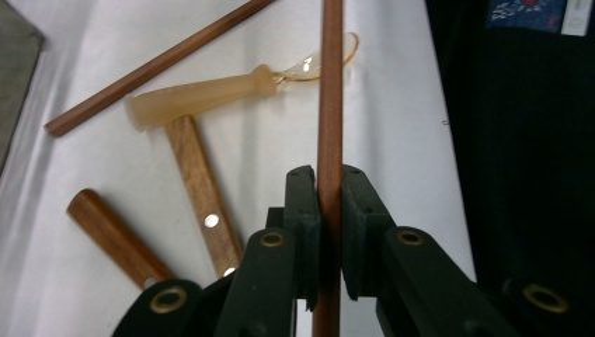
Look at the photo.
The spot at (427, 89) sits 7 in from the camera.
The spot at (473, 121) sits 7 in from the camera.
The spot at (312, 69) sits 7 in from the camera.
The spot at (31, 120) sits 7 in from the camera.
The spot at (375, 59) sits 7 in from the camera.
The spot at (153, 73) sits 7 in from the camera.
